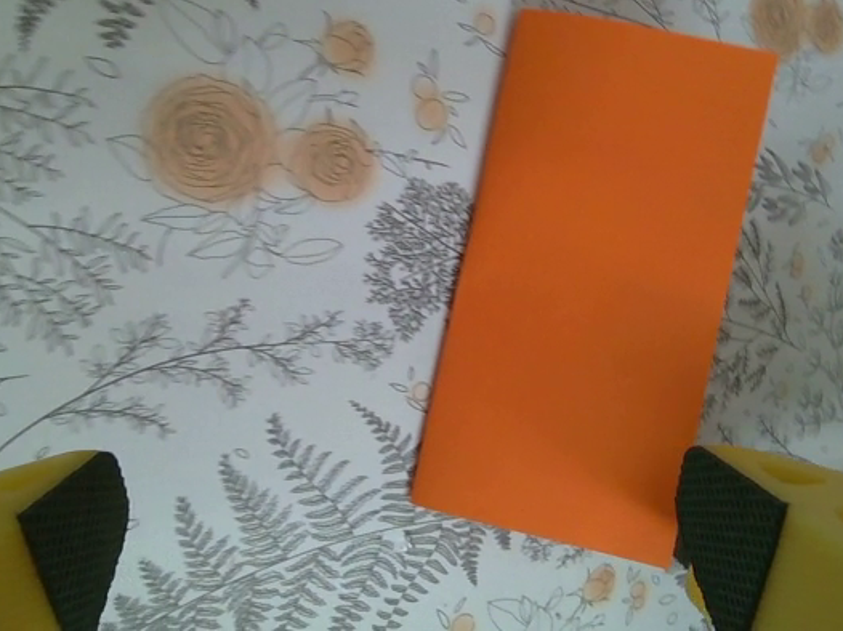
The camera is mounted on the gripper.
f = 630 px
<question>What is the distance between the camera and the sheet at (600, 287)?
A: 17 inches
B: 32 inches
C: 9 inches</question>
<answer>C</answer>
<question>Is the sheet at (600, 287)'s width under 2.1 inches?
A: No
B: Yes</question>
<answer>A</answer>
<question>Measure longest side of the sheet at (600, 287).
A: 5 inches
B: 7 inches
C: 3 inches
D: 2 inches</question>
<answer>B</answer>
